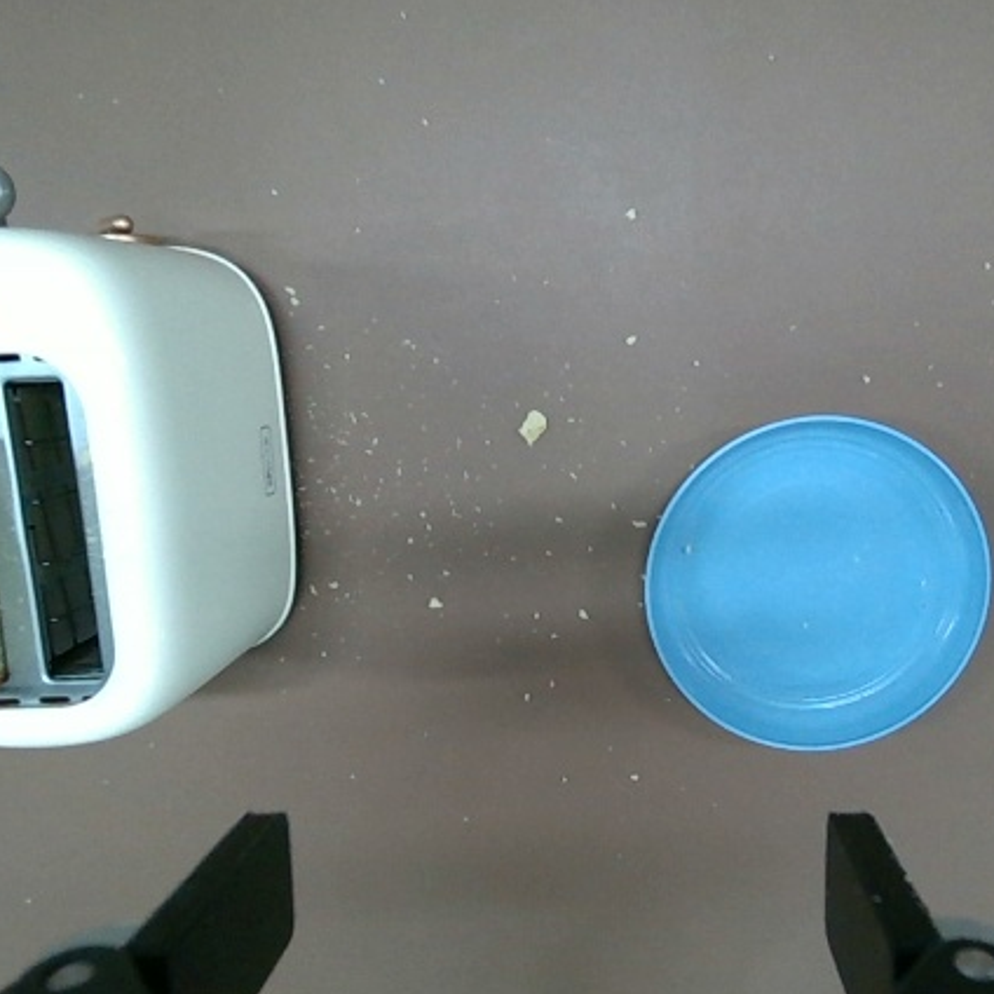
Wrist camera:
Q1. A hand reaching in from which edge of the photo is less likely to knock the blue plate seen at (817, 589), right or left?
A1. Left.

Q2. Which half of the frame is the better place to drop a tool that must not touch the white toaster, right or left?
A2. Right.

